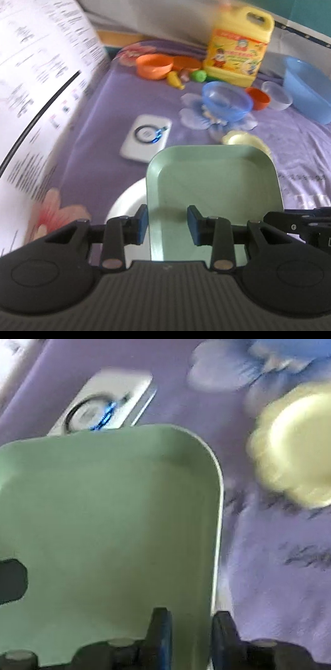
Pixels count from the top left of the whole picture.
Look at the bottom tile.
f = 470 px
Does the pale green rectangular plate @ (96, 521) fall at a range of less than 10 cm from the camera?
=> no
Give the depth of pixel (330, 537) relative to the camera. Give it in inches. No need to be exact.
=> 10 in
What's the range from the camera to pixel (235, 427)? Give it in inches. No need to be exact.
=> 12 in
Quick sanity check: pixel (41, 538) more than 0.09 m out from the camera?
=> yes
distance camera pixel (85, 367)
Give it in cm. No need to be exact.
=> 41 cm
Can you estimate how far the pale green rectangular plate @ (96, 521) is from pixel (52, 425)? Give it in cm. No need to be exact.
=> 21 cm
